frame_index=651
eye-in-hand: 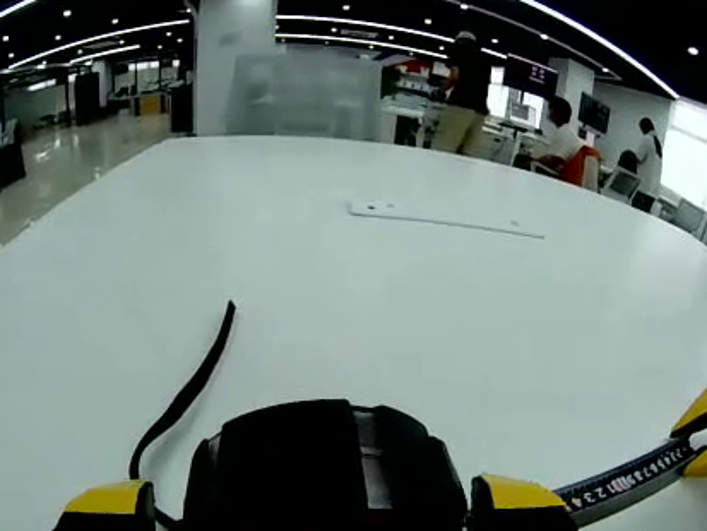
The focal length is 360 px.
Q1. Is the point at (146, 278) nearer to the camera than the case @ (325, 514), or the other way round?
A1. Closer: the case @ (325, 514)

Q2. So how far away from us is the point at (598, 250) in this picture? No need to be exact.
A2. Its depth is about 495 millimeters.

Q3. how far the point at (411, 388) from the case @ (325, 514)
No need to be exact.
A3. I'd say 158 millimeters.

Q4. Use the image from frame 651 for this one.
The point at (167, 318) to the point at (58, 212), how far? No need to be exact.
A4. 336 millimeters or so.

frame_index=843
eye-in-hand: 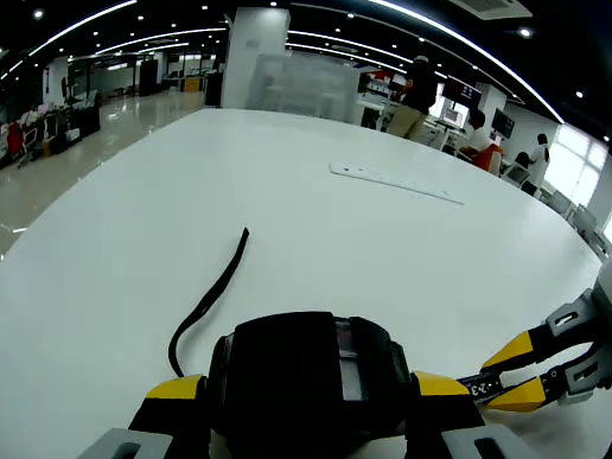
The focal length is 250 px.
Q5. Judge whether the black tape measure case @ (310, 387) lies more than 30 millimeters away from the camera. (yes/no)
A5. Yes

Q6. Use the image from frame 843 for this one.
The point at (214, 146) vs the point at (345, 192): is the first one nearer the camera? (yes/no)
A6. No

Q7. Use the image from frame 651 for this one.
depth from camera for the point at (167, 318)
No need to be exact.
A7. Roughly 234 millimeters from the viewpoint.

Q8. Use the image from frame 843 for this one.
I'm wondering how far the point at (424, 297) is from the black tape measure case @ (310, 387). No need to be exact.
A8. Just about 194 millimeters.

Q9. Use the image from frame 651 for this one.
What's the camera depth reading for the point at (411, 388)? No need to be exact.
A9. Looks like 207 millimeters.

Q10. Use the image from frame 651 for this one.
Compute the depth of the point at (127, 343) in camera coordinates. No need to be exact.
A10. Roughly 204 millimeters.

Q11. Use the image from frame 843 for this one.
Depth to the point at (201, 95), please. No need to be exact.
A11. Roughly 4753 millimeters.

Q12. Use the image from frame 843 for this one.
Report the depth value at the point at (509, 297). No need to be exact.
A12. 235 millimeters or so.

